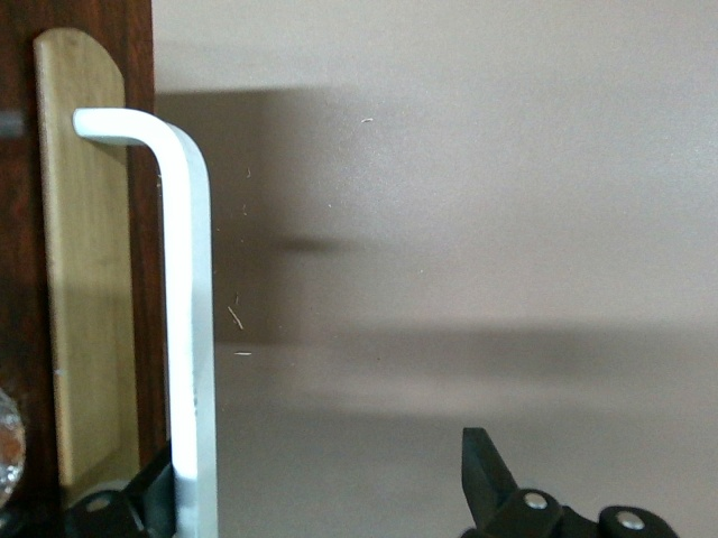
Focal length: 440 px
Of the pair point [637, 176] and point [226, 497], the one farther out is point [226, 497].
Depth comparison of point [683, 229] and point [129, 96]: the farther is point [683, 229].
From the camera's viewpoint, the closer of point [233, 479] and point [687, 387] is point [687, 387].
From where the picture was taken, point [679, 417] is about 25.5 cm away.
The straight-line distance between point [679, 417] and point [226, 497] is 29.2 cm.
